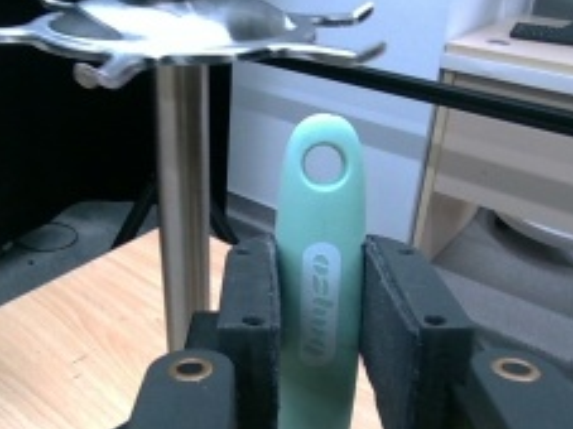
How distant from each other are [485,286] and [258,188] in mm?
827

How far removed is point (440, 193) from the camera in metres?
1.691

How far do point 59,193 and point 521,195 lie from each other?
145.3cm

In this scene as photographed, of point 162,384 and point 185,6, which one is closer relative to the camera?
point 162,384

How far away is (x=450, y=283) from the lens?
1741mm

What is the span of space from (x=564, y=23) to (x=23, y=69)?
157.5 cm

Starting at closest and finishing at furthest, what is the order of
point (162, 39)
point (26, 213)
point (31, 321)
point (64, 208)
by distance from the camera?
1. point (162, 39)
2. point (31, 321)
3. point (26, 213)
4. point (64, 208)

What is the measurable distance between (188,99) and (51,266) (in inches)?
69.73

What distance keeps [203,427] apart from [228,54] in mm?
104

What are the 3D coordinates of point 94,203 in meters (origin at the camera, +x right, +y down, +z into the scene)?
(-0.757, -0.043, 2.149)

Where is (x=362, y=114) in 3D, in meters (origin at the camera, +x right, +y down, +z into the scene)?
(0.219, -0.288, 1.628)

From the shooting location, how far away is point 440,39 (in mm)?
1395

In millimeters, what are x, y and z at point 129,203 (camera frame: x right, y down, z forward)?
(-622, -43, 2170)

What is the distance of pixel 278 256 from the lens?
0.103 m

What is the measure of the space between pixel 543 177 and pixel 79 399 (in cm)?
126.4

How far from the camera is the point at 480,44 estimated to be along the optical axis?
1388 mm

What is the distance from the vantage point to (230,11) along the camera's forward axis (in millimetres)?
156

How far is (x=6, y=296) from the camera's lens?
1620mm

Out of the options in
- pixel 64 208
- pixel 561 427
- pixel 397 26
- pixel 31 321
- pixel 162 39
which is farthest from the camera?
pixel 64 208

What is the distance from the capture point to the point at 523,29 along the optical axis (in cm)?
151.8

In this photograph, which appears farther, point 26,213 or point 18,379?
point 26,213

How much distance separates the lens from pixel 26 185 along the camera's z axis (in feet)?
5.724

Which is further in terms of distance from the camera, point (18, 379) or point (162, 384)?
point (18, 379)
